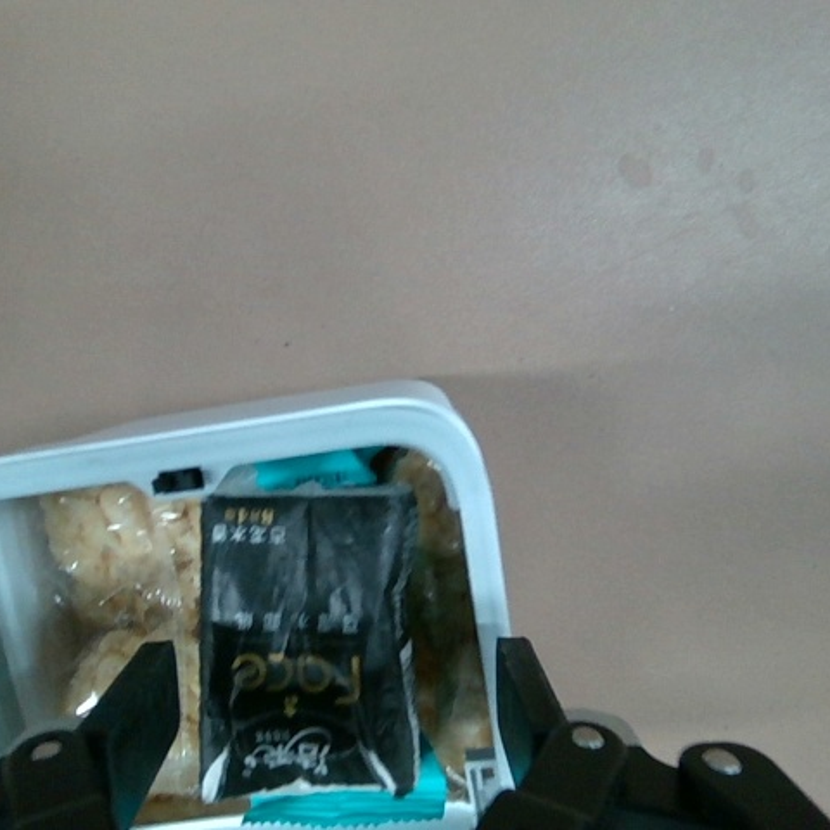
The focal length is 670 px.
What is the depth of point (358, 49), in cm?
25.7
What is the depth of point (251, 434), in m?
0.155
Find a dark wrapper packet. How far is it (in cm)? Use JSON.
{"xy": [305, 647], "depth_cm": 16.6}
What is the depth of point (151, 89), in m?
0.264
